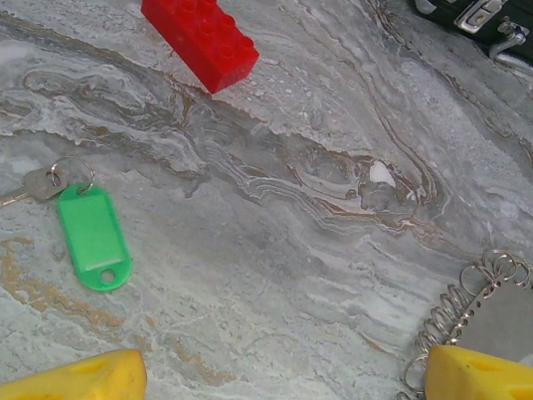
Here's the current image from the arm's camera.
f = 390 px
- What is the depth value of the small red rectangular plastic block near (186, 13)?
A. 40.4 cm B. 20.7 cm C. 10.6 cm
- B. 20.7 cm
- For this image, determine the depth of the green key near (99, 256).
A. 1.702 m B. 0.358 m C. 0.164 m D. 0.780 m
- C. 0.164 m
